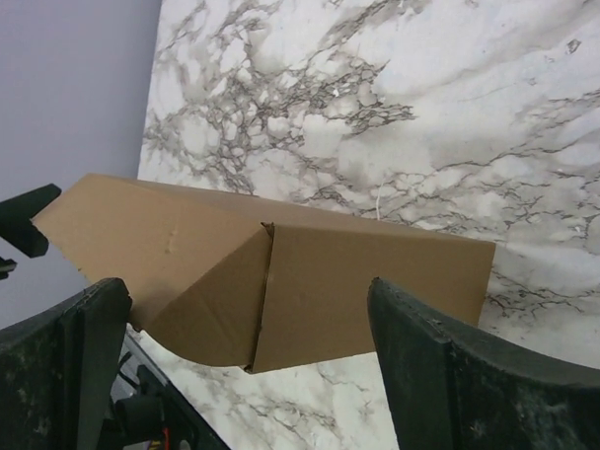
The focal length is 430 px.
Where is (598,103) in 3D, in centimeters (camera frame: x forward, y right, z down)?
(24.8, 16.2, -6.6)

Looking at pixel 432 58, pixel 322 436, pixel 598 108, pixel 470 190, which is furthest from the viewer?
pixel 322 436

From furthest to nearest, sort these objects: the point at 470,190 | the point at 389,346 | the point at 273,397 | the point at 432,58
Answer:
the point at 273,397, the point at 432,58, the point at 470,190, the point at 389,346

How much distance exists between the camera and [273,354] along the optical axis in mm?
179

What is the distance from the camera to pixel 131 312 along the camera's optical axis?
0.503 feet

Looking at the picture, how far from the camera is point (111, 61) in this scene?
2.386 feet

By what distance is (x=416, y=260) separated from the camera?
229 mm

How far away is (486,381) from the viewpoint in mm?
72

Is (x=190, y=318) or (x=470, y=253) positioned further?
(x=470, y=253)

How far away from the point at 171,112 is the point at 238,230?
0.550 metres

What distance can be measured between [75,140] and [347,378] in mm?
618

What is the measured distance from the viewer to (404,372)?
11.2 cm

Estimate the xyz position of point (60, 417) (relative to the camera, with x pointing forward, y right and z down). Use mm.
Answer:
(93, -55, 45)

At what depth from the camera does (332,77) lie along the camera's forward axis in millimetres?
402

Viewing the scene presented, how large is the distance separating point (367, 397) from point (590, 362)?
0.159m

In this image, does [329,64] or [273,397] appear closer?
[329,64]

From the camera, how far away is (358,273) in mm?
202

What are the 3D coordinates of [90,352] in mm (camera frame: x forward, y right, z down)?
(109, -56, 34)

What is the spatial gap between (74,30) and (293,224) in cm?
70.9

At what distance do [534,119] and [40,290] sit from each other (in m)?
0.771

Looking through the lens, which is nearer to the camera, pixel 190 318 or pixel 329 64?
pixel 190 318

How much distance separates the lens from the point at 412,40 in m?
0.339

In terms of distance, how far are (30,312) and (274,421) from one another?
53.8 centimetres
